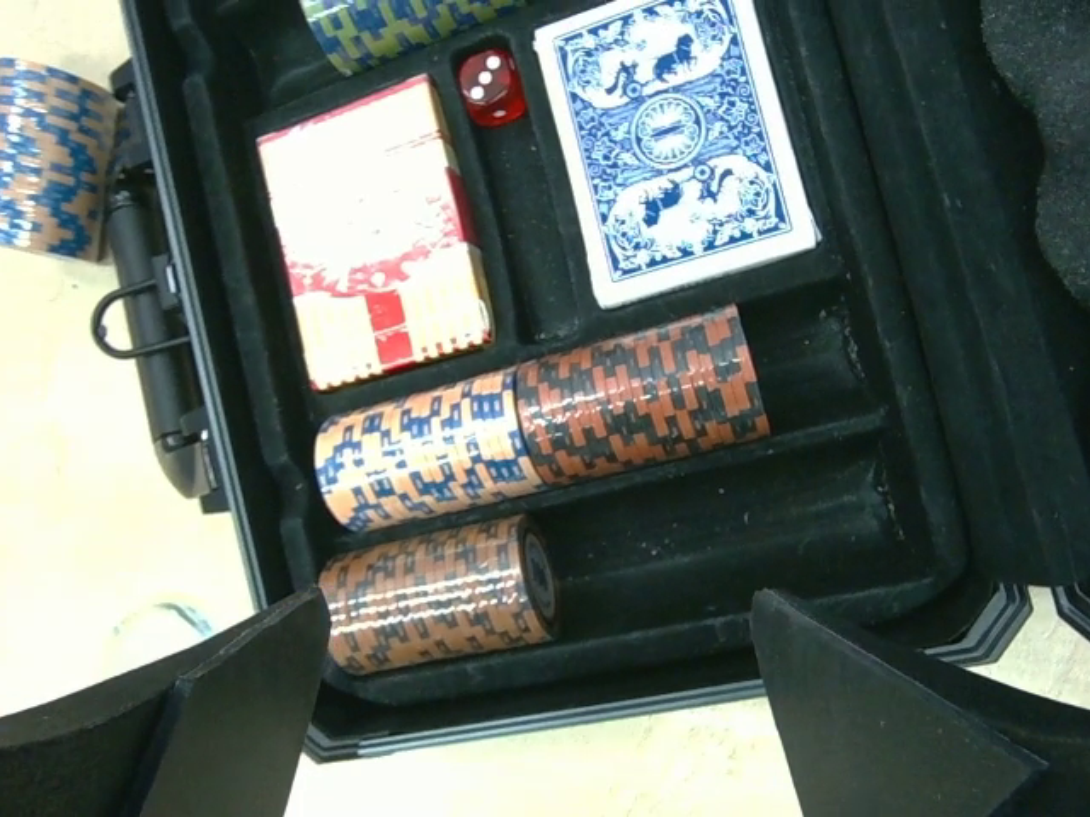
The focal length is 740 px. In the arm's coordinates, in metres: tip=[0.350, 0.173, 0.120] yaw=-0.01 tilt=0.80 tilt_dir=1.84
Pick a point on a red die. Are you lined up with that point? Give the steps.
Red die: pixel (491, 84)
Where the gripper would land if lowered straight down: (623, 534)
Error right in the image: about -0.038 m
Error up in the image: about 0.146 m
Image right, in the arm's axes = (cos(yaw), sin(yaw)) = (cos(-0.01), sin(-0.01)) = (1.000, -0.010)
Image up, in the arm's axes = (-sin(yaw), cos(yaw)) = (0.010, 1.000)
Move = error right * image right + error up * image up = -0.038 * (1.000, -0.010) + 0.146 * (0.010, 1.000) = (-0.037, 0.146) m
New position = tip + move = (0.350, 0.173) + (-0.037, 0.146) = (0.313, 0.319) m
Distance to move = sqrt((-0.037)^2 + 0.146^2) = 0.151 m
Lined up (within 0.02 m)? 0.151 >= 0.02, so no
